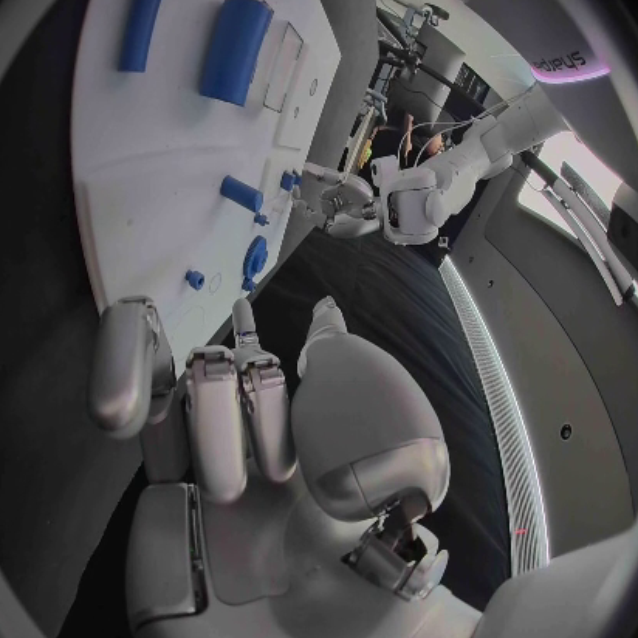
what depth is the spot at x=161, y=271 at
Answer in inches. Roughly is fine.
~5 in

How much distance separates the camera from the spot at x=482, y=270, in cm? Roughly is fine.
~223 cm

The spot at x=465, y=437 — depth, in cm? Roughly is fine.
~112 cm

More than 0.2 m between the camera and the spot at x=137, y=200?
no

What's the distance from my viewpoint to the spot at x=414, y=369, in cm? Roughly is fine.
~129 cm

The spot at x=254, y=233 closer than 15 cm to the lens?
no

